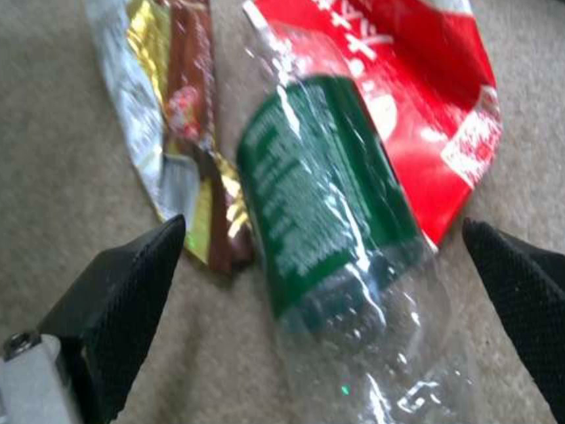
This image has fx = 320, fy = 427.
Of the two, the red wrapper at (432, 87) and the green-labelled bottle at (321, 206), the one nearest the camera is the green-labelled bottle.
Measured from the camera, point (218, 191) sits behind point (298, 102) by 28 mm.
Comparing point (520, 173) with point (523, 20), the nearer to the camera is point (520, 173).
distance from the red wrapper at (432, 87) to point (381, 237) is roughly 96 mm
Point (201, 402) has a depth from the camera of 130 mm.
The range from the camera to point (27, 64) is 209 mm.
